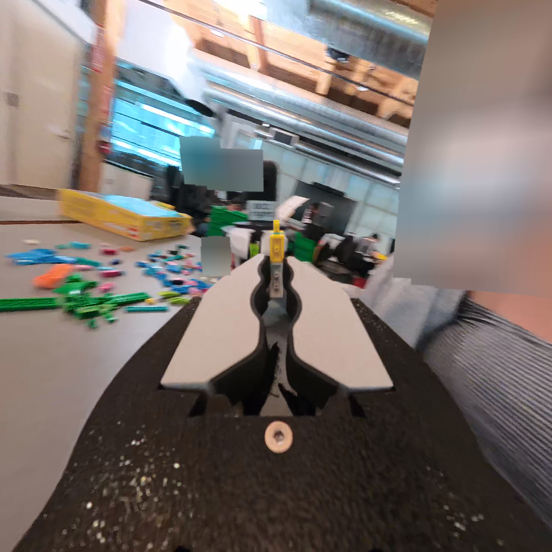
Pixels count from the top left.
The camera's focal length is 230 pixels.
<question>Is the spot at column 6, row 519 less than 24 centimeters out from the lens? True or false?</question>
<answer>true</answer>
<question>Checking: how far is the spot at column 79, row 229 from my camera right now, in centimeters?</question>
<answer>48.1</answer>
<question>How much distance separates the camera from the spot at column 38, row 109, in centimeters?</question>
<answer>339.6</answer>
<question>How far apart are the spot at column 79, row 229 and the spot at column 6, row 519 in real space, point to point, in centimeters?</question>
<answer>52.0</answer>
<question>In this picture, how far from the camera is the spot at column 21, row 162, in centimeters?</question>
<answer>339.7</answer>
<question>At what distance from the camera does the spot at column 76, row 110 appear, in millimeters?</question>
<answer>3929</answer>
